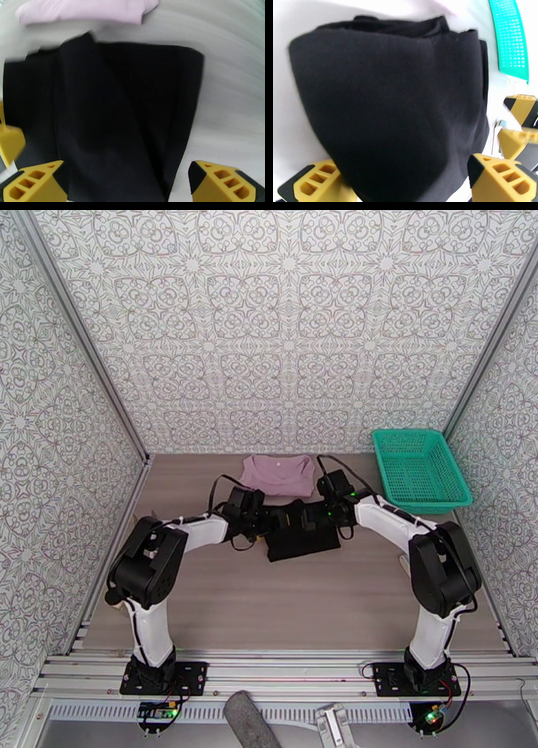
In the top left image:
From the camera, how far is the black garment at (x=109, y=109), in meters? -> The camera is 0.143 meters from the black garment at (x=109, y=109).
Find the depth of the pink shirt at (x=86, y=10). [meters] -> Approximately 0.142 meters.
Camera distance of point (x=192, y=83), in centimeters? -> 13.8 centimeters or so.
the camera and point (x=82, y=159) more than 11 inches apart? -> no
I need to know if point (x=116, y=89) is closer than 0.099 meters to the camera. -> no
